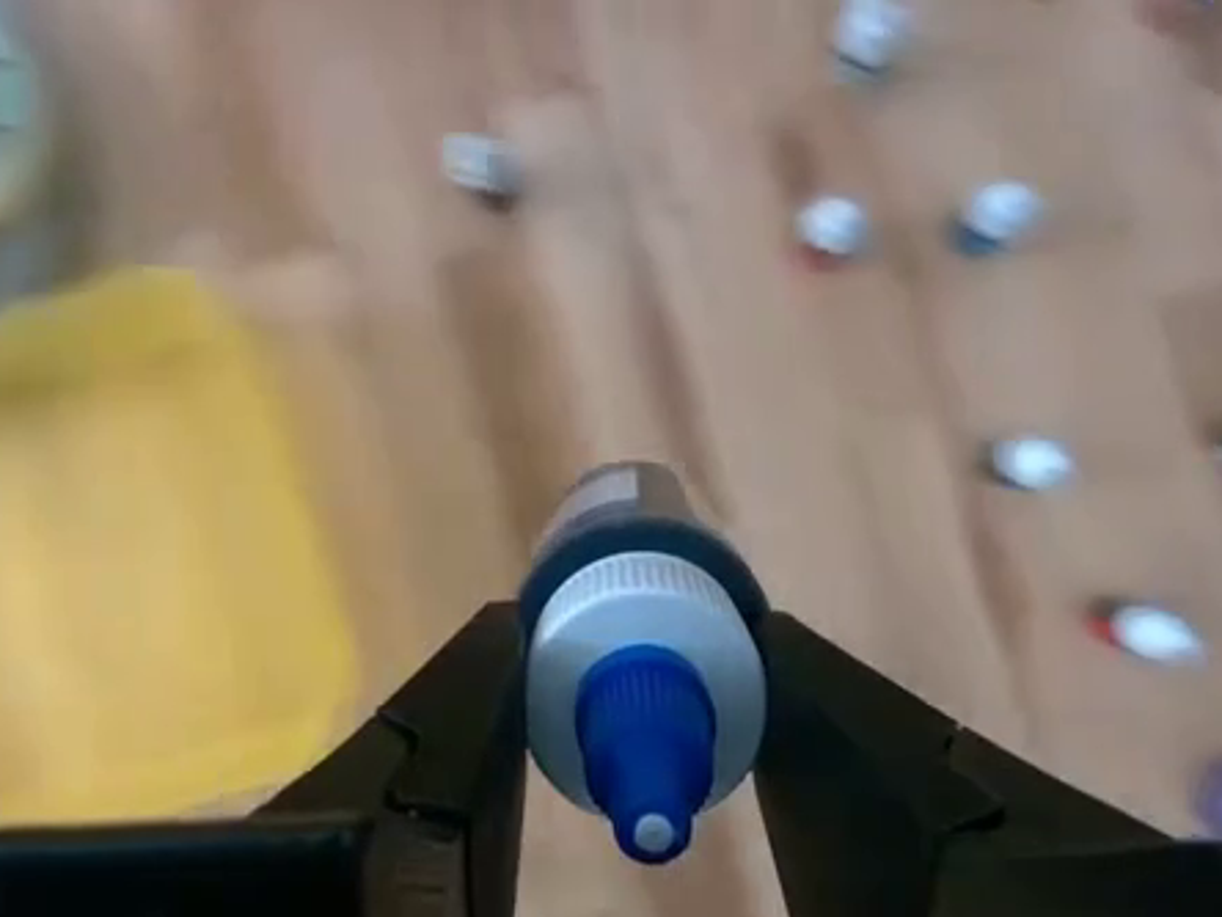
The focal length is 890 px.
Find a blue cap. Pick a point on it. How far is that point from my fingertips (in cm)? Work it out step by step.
Where the fingertips would meet: pixel (664, 659), depth ≈ 11.0 cm
Blue cap: pixel (645, 714), depth ≈ 8.2 cm
Ahead = object depth − fingertip depth = 8.2 − 11.0 = -2.8 cm
Right of the fingertips ≈ -0.4 cm
Down from the fingertips ≈ 0.0 cm
Distance = √(ahead² + right² + down²) = √((-2.8)² + (-0.4)² + 0.0²) = 2.8 cm
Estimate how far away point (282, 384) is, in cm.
36.9
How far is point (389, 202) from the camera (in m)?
0.366
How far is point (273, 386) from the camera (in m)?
0.369
